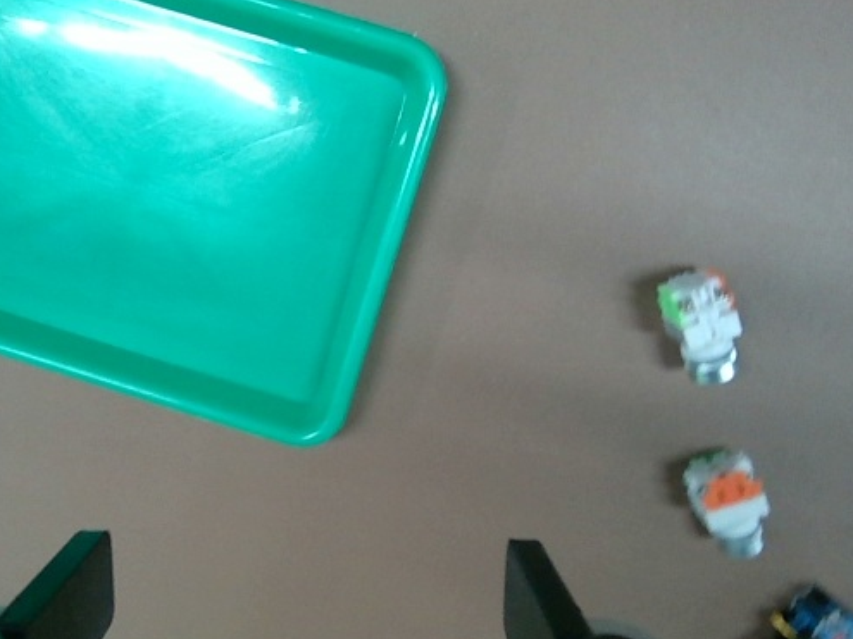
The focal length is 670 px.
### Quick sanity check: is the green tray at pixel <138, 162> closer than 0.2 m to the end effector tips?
no

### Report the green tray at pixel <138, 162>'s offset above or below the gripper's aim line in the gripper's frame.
0.140 m up

